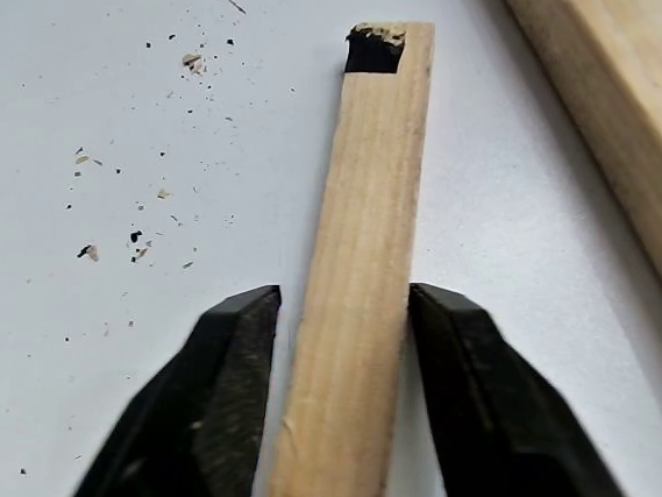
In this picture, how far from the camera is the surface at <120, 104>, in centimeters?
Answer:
It's 14.4 centimeters away.
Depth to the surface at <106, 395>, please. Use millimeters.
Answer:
Roughly 100 millimeters from the viewpoint.
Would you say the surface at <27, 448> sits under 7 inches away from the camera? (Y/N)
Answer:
Y
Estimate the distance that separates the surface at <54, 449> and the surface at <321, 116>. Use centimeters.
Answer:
I'd say 13.2 centimeters.
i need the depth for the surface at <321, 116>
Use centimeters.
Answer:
Depth: 13.0 centimeters.
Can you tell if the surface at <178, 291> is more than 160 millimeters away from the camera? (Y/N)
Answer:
N
